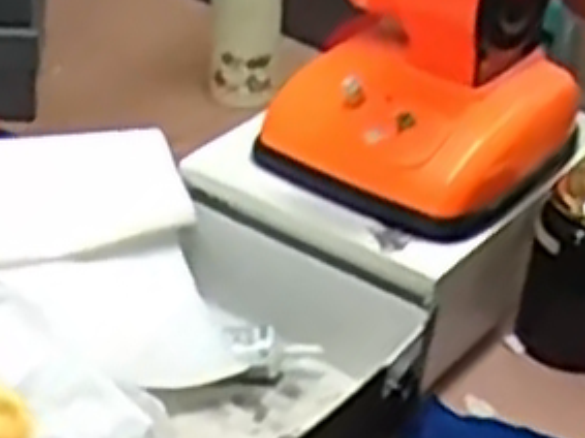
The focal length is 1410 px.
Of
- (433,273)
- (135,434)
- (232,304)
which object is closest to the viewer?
(135,434)

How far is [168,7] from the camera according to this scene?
141.3cm

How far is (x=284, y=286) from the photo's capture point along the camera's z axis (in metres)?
1.003

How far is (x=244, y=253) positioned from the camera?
100.9 cm

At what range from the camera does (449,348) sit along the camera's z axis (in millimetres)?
1061

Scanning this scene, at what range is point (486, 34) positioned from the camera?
3.268 ft

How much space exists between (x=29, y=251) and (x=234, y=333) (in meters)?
0.161

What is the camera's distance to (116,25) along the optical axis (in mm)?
1463

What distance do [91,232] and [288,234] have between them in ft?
0.464

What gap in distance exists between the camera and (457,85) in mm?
967

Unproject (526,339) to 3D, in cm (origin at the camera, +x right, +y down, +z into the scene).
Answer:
(16.9, 8.7, 103.9)

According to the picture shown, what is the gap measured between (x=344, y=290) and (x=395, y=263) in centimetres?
4.4

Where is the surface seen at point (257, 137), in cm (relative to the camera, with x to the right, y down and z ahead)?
(-2.6, -5.9, 101.9)

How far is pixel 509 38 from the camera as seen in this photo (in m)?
0.999

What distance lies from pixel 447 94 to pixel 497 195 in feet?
0.319

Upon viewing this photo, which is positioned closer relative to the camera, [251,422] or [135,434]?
[135,434]

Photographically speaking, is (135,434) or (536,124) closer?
(135,434)

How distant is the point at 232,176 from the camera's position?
3.335ft

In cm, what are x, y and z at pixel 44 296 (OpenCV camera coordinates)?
(-17.3, 5.4, 97.2)

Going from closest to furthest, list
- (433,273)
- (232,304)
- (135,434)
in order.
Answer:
(135,434) < (433,273) < (232,304)

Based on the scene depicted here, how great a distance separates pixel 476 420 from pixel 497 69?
0.790ft

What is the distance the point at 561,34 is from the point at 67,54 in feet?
1.968

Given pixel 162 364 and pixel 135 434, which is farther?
pixel 162 364
